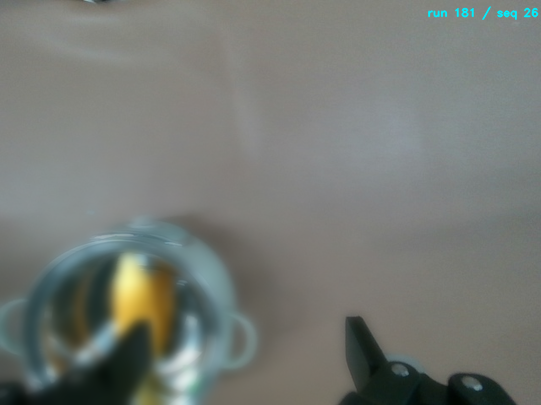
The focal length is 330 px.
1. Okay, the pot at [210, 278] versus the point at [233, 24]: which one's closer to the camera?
the pot at [210, 278]
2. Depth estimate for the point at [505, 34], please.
498 millimetres
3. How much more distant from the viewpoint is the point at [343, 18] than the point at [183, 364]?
73 millimetres
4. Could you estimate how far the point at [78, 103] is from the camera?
496 millimetres
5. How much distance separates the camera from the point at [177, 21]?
492 millimetres
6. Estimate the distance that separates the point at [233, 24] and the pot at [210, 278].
376 millimetres
